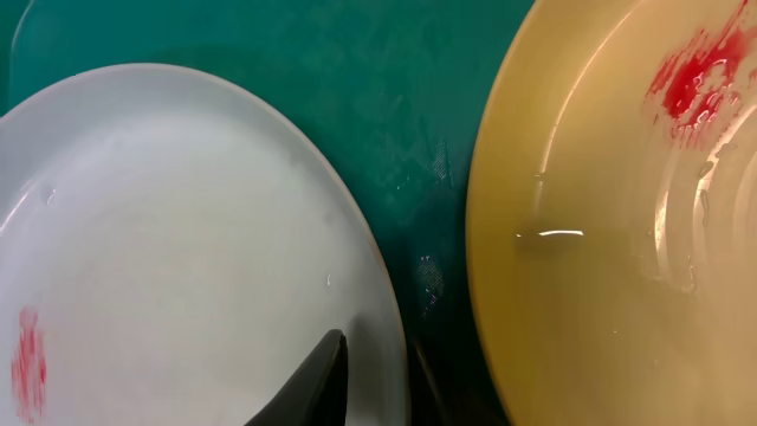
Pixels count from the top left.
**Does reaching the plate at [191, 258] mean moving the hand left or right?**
left

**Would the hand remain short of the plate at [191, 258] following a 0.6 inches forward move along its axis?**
Yes

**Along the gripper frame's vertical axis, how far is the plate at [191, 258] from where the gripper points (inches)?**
up by 0.3

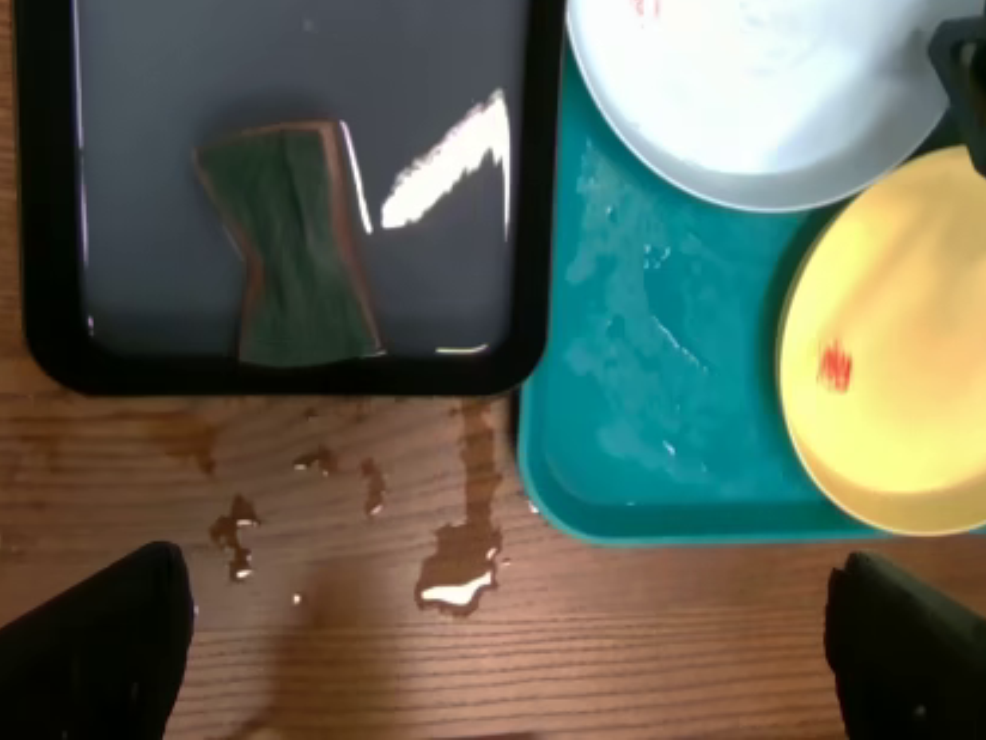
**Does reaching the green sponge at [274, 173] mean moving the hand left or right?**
left

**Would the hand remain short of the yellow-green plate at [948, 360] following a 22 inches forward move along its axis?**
No

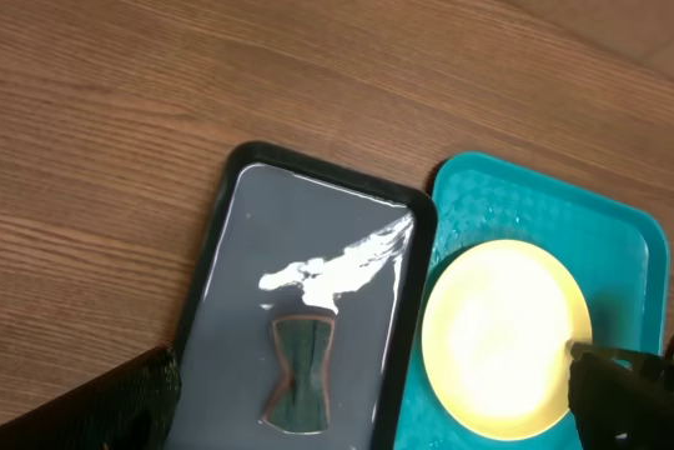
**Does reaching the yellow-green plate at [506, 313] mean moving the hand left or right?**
right

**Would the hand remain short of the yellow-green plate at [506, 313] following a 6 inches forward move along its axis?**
Yes

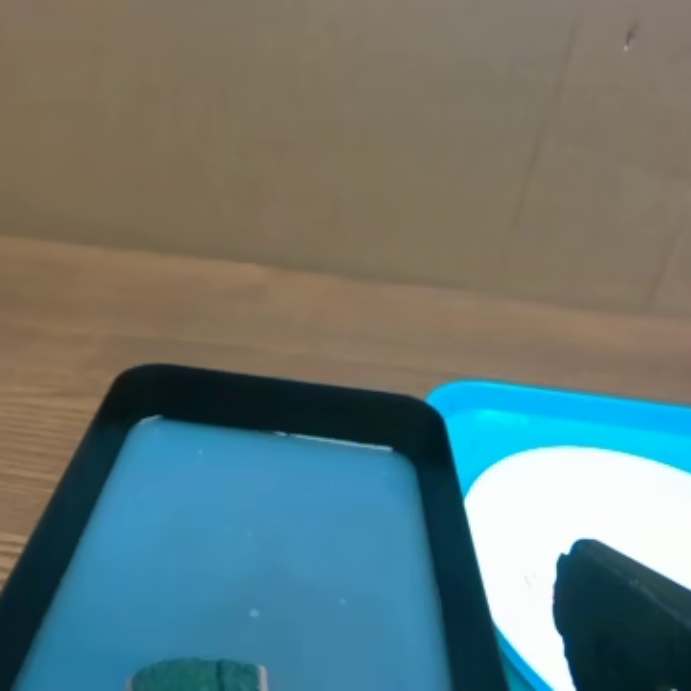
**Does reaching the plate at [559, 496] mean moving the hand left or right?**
right

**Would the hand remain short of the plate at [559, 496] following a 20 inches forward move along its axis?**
No

